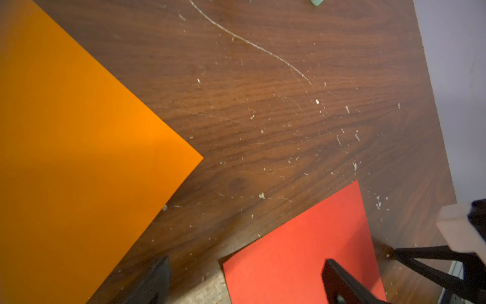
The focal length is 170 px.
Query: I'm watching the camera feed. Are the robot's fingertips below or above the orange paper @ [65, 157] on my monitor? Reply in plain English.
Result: In the photo, the robot's fingertips are below the orange paper @ [65, 157].
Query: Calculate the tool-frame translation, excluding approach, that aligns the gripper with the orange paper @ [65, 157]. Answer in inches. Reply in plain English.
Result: Move 3.5 inches to the left and 2.1 inches up.
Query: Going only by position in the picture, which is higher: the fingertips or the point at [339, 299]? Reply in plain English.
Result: In the picture, the fingertips appear higher than the point at [339, 299].
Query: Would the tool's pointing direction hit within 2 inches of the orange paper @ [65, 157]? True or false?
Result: false
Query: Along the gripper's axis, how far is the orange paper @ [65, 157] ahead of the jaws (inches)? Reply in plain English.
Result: That'd be 0.6 inches.
